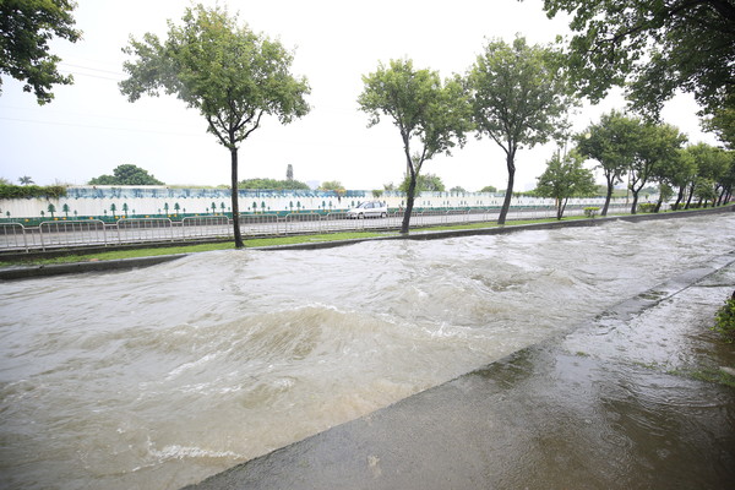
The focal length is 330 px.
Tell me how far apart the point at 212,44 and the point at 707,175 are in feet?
201

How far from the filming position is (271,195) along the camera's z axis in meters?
26.2

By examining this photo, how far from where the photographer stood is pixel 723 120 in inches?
609

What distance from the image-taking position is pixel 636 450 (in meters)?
2.27

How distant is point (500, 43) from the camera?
820 inches

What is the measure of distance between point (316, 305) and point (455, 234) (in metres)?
12.9

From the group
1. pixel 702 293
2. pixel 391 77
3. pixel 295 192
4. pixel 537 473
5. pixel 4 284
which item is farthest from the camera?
pixel 295 192

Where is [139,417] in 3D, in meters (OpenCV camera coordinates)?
(-2.18, 1.64, 3.13)

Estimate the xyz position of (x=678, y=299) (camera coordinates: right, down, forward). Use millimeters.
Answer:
(5641, 990, 5969)

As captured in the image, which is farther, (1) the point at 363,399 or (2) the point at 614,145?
(2) the point at 614,145

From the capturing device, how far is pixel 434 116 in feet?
58.1

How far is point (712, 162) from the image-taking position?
42.4 m

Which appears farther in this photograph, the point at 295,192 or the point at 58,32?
the point at 295,192

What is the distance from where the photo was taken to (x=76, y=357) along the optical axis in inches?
179

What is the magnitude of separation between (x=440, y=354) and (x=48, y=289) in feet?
30.1

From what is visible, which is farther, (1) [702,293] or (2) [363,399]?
(1) [702,293]

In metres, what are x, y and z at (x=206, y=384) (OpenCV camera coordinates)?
(-1.83, 1.58, 3.73)

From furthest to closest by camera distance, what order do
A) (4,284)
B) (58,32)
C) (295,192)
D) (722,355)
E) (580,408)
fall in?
(295,192), (58,32), (4,284), (722,355), (580,408)

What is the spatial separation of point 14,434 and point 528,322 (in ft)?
20.4

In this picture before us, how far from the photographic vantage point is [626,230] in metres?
22.0

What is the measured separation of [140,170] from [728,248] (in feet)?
299

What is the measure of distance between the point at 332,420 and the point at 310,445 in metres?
0.48

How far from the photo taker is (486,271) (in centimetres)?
950
